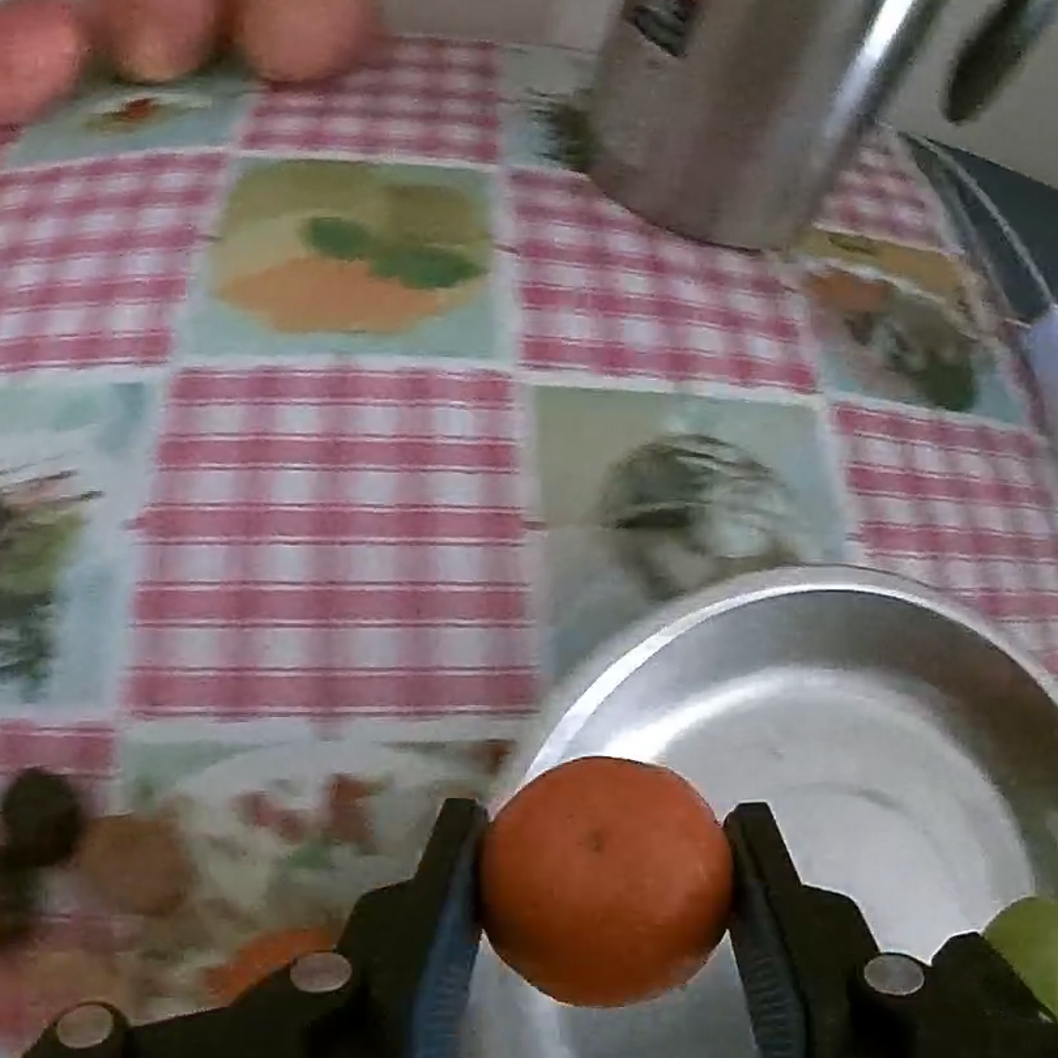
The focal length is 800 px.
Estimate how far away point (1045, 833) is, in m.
0.250
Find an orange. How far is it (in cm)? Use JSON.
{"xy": [608, 873], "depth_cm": 9.8}
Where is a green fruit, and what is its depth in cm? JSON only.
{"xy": [1042, 937], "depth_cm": 16.4}
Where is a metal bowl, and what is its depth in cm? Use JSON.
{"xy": [926, 772], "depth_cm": 25.6}
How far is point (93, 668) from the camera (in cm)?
20.1
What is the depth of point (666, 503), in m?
0.271
